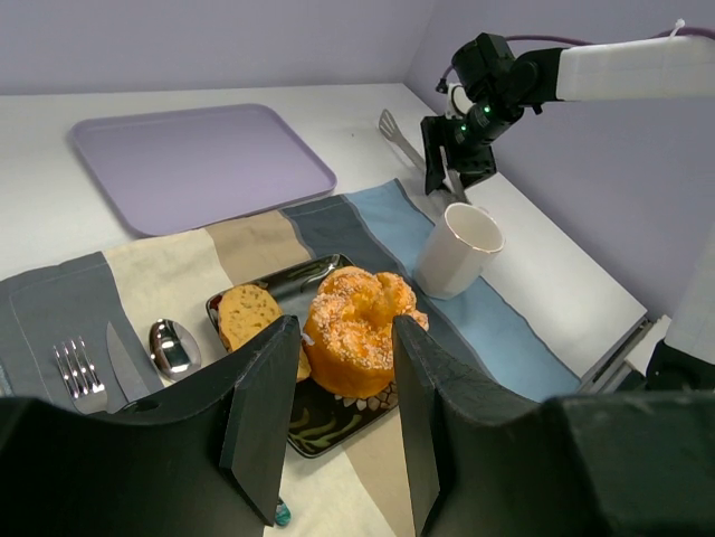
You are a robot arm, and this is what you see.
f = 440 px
With the gripper as reference, the dark floral plate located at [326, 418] sits to the left.
The cutlery located at [87, 394] lies ahead of the gripper tips, along the gripper axis, by 6.9 cm.
In the gripper's forward direction, the gap from the tips to the white cup measures 25.9 cm.
To line up with the white cup, the gripper must shift right.
Lining my fingers up with the cutlery located at [87, 394] takes a sideways move of 22.1 cm to the left.
